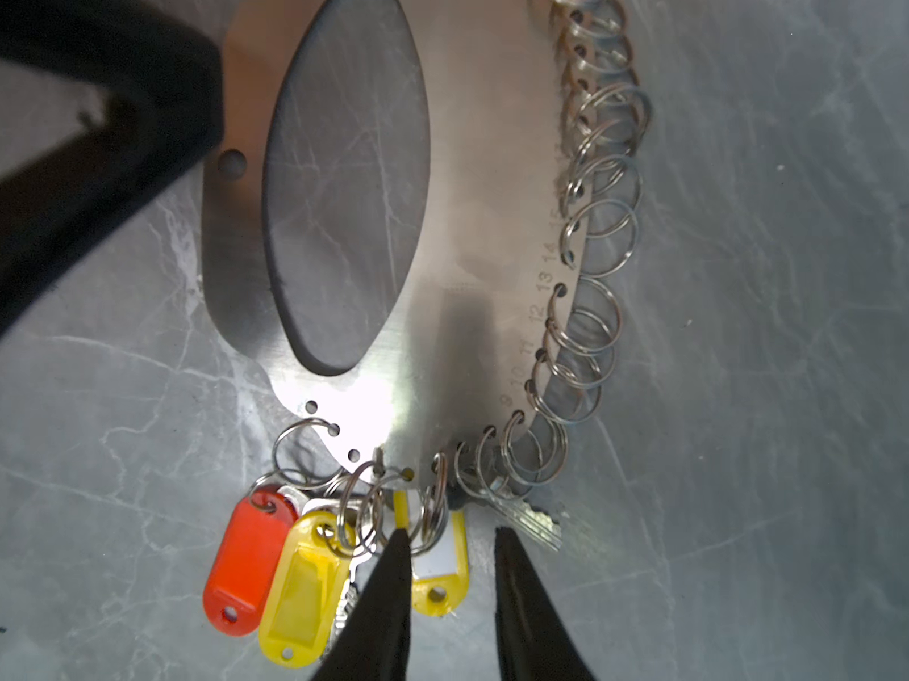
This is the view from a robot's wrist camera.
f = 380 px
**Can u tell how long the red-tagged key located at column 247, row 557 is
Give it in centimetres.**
around 4.8 centimetres

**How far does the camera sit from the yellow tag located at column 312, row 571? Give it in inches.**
Somewhere near 4.8 inches.

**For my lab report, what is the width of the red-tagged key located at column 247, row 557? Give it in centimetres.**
Something like 2.0 centimetres.

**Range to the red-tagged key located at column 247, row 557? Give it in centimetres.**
12.5 centimetres or so.

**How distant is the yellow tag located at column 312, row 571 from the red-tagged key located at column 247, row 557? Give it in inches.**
Just about 0.9 inches.

